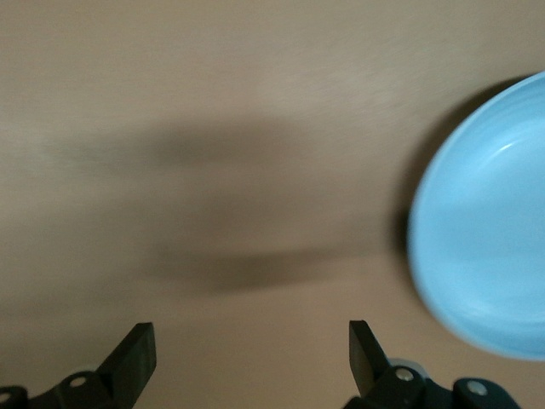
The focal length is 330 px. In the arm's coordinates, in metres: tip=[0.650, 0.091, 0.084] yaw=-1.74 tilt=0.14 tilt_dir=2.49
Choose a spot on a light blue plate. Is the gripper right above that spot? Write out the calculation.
Light blue plate: at (478, 221)
Going straight down, the gripper lands at: (266, 257)
Gap right in the picture ≈ 0.150 m
Gap up in the picture ≈ 0.031 m
Picture right, in the arm's axes = (cos(yaw), sin(yaw)) = (cos(-1.74), sin(-1.74)) = (-0.168, -0.986)
Picture up, in the arm's axes = (-sin(yaw), cos(yaw)) = (0.986, -0.168)
Move = gap right × picture right + gap up × picture up = 0.150 × (-0.168, -0.986) + 0.031 × (0.986, -0.168) = (0.005, -0.153) m
New position = tip + move = (0.650, 0.091) + (0.005, -0.153) = (0.655, -0.062) m
Length of the move = √(0.005² + (-0.153)²) = 0.153 m
Lined up (within 0.02 m)? 0.153 ≥ 0.02, so no
